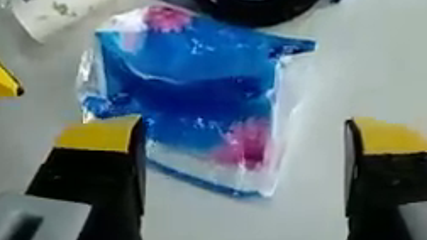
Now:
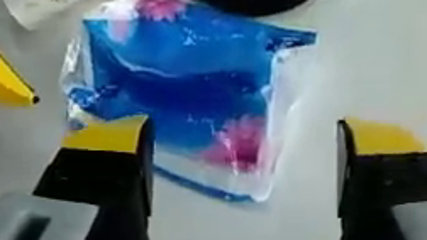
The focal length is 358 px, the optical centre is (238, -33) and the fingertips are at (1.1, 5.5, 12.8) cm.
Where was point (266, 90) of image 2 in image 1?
[271, 93]
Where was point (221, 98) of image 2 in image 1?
[228, 102]
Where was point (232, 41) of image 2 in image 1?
[238, 50]
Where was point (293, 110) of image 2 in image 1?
[295, 113]
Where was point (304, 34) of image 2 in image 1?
[303, 42]
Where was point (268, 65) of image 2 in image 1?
[272, 70]
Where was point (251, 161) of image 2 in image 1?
[258, 160]
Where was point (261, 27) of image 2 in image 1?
[264, 37]
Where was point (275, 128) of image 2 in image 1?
[279, 129]
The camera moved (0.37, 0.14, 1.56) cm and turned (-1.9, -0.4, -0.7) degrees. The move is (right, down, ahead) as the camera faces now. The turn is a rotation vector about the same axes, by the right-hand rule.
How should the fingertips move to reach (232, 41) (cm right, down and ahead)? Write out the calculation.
Same point in image 1: (238, 50)
Lens distortion: small
With the camera's turn undone = (238, 50) rotated by (1.9, 0.4, 0.7) degrees = (240, 38)
Shift in x = 240 - 232 = 8 px, too small to triangulate
Estimated depth: about 21.8 cm
Right of the camera = (x - centre x) * depth / focal length = (232 - 238) * 21.8 / 358 = -0.4 cm
Down from the camera = (y - centre y) * depth / focal length = (41 - (-33)) * 21.8 / 358 = 4.5 cm
From the fingertips = (right, down, depth) - fingertips = (-0.4, 4.5, 21.8) - (1.1, 5.5, 12.8) = (-1.5, -1.0, 9.0) cm
Between the fingers? no
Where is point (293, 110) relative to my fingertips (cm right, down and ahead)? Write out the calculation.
Same point in image 1: (295, 113)
Lens distortion: too large to triangulate
Estimated depth: about 18.1 cm
Right of the camera: about 3.0 cm
Down from the camera: about 7.8 cm
From the fingertips = (right, down, depth) - fingertips = (3.0, 7.8, 18.1) - (1.1, 5.5, 12.8) = (1.9, 2.3, 5.3) cm
Between the fingers? no
